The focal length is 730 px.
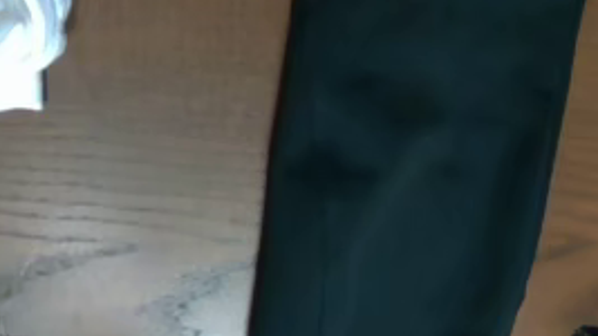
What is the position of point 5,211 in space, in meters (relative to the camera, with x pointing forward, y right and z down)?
(0.321, -0.132, 0.020)

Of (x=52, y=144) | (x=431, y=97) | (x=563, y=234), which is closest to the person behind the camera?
(x=52, y=144)

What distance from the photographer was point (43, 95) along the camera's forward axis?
0.311 meters

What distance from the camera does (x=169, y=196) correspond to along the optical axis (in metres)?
0.334

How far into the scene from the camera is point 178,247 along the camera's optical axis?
0.340 m

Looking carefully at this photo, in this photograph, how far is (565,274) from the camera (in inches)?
14.96

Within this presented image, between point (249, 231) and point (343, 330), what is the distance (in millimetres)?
67

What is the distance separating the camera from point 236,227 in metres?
0.343

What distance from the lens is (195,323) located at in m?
0.349

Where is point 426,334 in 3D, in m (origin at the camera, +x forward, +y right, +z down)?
(0.367, 0.061, 0.081)

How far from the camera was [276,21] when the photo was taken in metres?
0.327

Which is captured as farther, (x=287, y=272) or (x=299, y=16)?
(x=287, y=272)

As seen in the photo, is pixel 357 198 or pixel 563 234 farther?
pixel 563 234

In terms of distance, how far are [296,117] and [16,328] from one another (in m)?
0.161

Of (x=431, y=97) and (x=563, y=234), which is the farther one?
(x=563, y=234)

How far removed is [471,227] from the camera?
14.18 inches

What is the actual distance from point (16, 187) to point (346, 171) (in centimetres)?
15.0

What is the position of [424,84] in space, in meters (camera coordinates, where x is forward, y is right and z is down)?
(0.341, 0.058, -0.040)

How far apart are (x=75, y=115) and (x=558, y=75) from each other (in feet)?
0.745

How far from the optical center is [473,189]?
35.7 centimetres

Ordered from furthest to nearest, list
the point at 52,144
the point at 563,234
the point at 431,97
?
the point at 563,234, the point at 431,97, the point at 52,144

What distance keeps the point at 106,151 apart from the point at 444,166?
158 mm

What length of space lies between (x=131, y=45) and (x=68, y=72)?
0.099 feet
